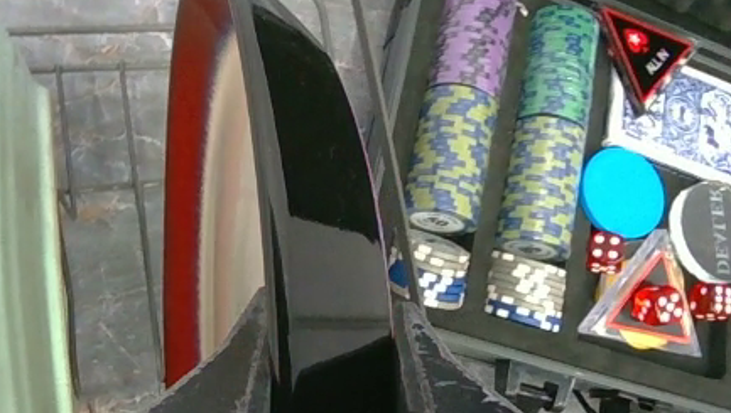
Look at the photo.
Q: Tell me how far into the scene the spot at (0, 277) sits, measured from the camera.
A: 6.6in.
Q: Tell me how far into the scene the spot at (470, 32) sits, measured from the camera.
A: 14.7in.
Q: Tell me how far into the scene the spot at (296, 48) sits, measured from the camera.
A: 5.2in.
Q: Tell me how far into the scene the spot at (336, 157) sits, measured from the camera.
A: 4.9in.
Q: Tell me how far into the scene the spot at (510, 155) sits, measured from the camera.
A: 14.9in.
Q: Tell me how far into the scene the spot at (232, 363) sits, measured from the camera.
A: 4.1in.
